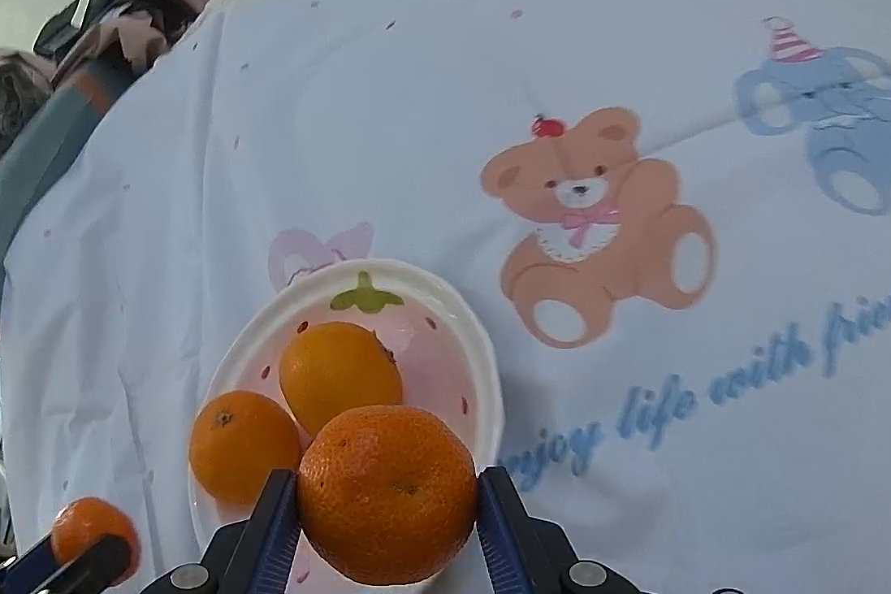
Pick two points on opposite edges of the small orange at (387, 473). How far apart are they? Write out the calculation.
Physical span ≈ 4.4 cm
Edge pixels: (387, 405), (387, 584)
Span in the image = 584 - 405 = 179 px
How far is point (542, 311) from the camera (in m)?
0.220
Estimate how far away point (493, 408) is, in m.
0.205
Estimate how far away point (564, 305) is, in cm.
21.5
